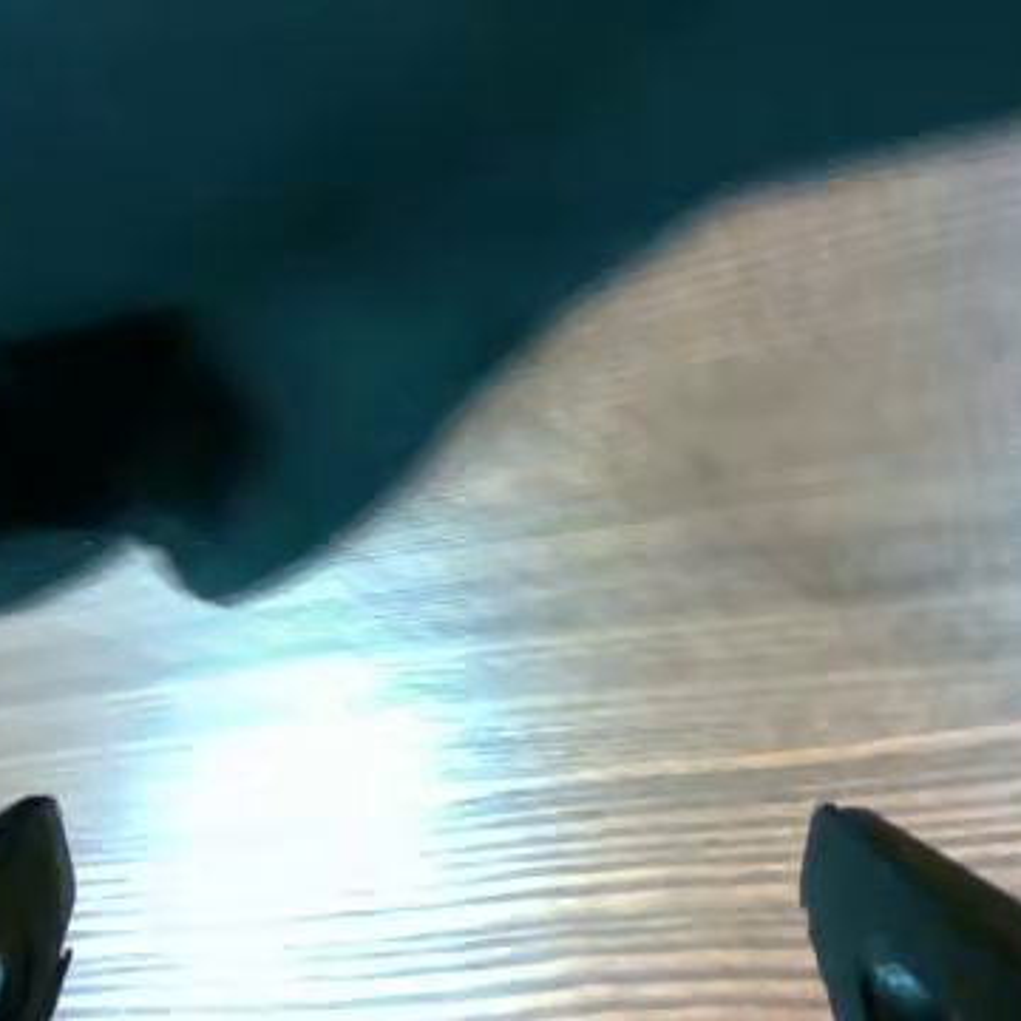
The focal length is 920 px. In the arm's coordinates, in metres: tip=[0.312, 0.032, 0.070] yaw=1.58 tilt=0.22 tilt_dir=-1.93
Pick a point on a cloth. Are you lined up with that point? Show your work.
Cloth: pixel (52, 282)
Going straight down, the gripper lands at: (554, 539)
Error right in the picture ≈ -0.091 m
Error up in the picture ≈ 0.047 m
Picture right, in the arm's axes = (cos(yaw), sin(yaw)) = (cos(1.58), sin(1.58)) = (-0.009, 1.000)
Picture up, in the arm's axes = (-sin(yaw), cos(yaw)) = (-1.000, -0.009)
Move = error right × picture right + error up × picture up = -0.091 × (-0.009, 1.000) + 0.047 × (-1.000, -0.009) = (-0.046, -0.091) m
New position = tip + move = (0.312, 0.032) + (-0.046, -0.091) = (0.266, -0.059) m
Length of the move = √((-0.046)² + (-0.091)²) = 0.102 m
Lined up (within 0.02 m)? 0.102 ≥ 0.02, so no
